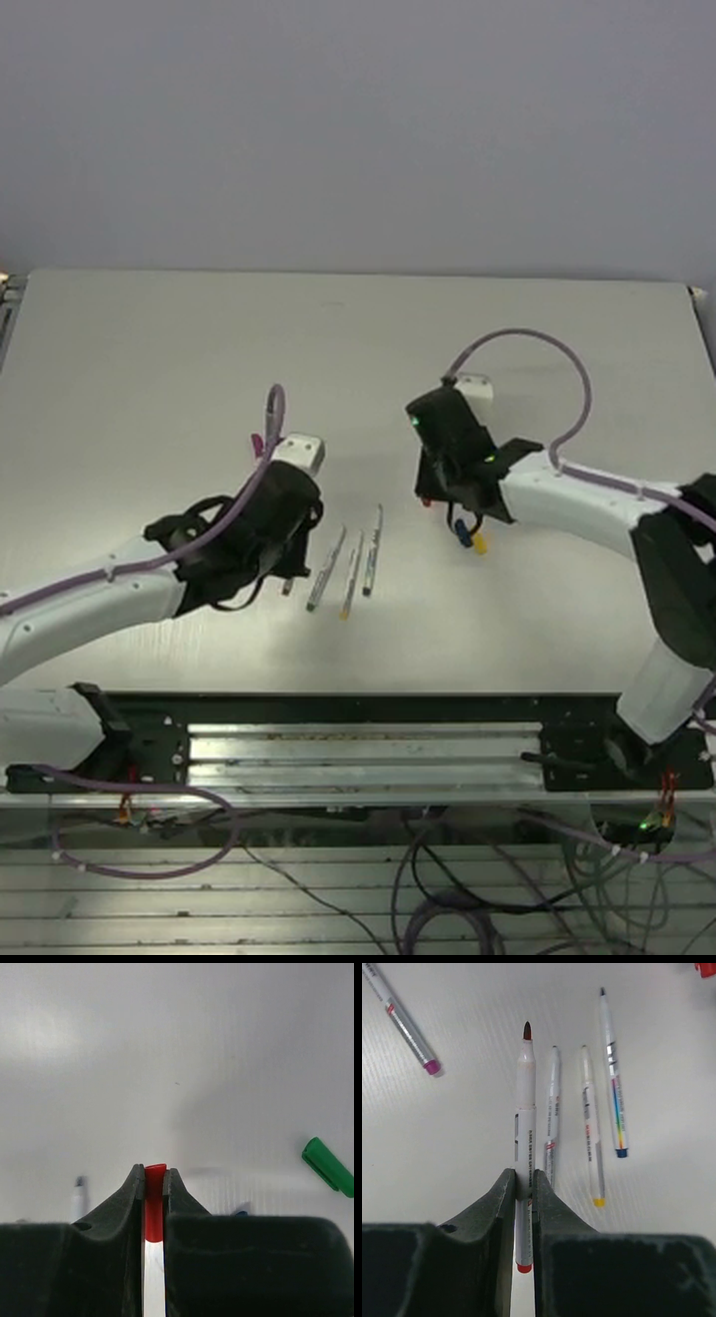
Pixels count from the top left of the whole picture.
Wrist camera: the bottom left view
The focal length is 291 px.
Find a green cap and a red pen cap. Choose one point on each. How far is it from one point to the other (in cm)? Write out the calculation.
Green cap: at (331, 1167), depth ≈ 16.8 cm
Red pen cap: at (155, 1188), depth ≈ 14.2 cm
Gap in the image plane ≈ 10.2 cm
Depth gap = 16.8 - 14.2 = 2.6 cm
Distance = √(gap in the image plane² + depth gap²) = √(10.2² + 2.6²) = 10.5 cm
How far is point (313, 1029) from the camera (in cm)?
16.6
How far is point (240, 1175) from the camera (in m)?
0.18
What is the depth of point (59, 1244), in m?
0.04
